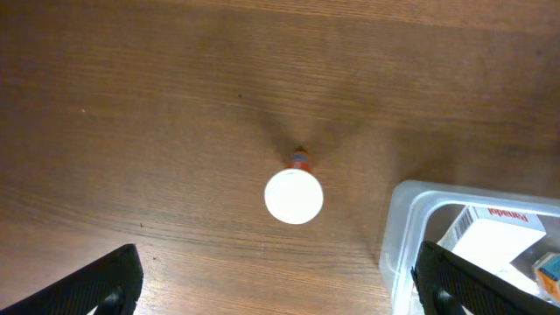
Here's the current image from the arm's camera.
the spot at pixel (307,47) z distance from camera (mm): 296
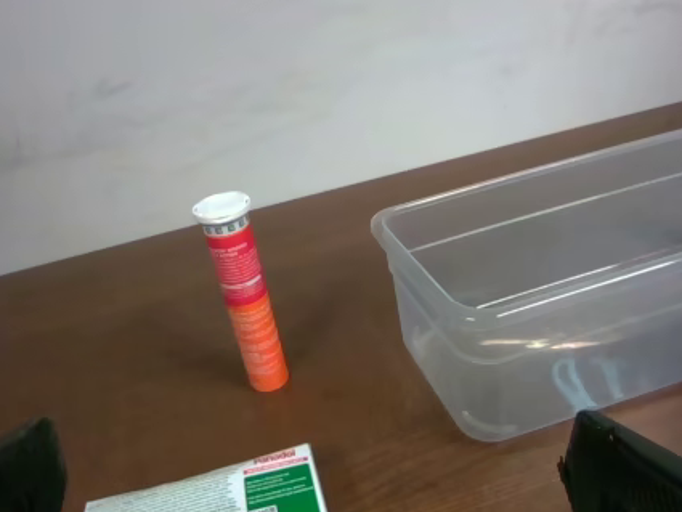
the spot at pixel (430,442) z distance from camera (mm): 302
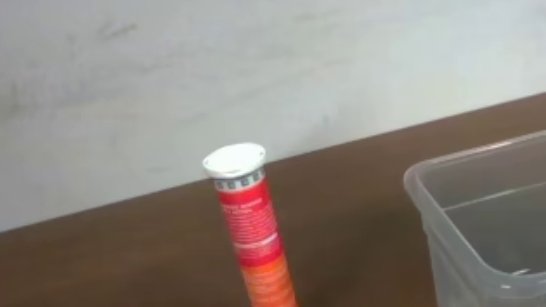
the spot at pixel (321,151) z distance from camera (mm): 645
